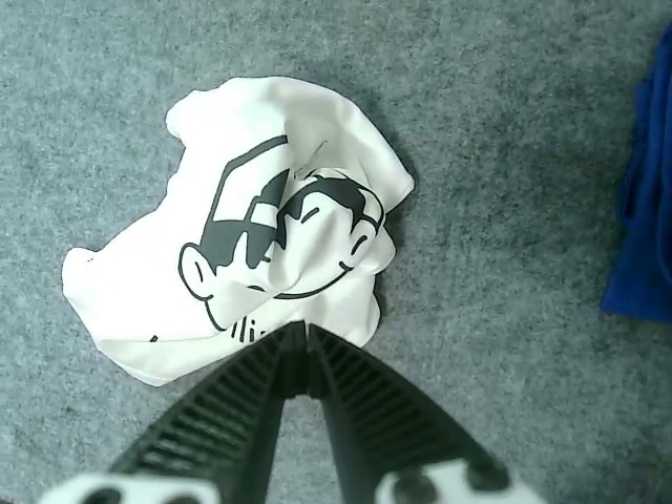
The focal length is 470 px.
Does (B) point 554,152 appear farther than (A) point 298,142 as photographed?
Yes

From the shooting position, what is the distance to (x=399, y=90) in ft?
0.87

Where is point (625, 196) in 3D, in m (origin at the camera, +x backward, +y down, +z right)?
(-0.239, -0.028, 0.146)

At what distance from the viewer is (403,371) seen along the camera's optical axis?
10.59 inches

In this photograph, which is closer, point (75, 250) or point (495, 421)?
point (495, 421)

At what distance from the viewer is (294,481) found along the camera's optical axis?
284 millimetres

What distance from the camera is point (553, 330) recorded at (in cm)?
25.1

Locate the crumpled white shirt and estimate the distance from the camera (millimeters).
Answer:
(264, 210), 192 millimeters

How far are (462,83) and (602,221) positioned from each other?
0.10 m

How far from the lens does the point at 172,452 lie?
3.20 inches

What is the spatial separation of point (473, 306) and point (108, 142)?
0.25 metres

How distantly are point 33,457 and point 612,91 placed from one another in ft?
1.38

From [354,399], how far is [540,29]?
234 mm

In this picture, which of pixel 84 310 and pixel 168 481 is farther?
pixel 84 310

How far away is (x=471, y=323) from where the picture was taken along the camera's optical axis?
0.26 m

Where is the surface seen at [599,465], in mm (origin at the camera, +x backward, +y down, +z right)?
(-247, 110, 138)

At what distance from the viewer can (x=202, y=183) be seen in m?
0.21

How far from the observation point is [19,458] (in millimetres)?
325
